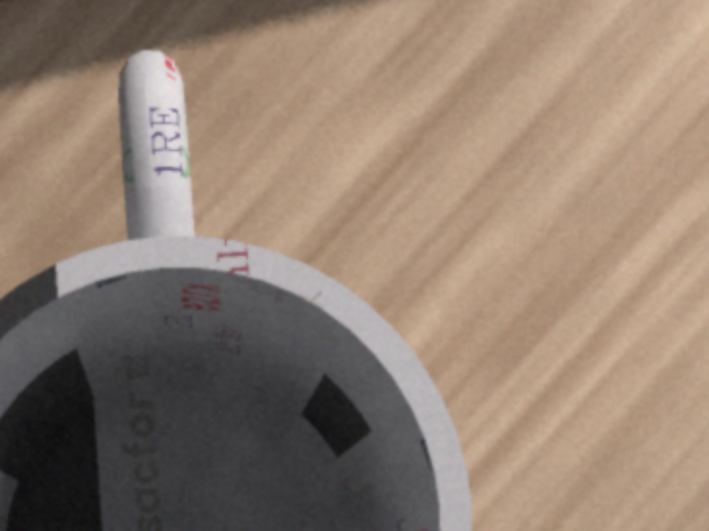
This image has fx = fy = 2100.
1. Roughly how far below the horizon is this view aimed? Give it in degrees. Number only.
79
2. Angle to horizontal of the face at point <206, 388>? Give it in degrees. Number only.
0
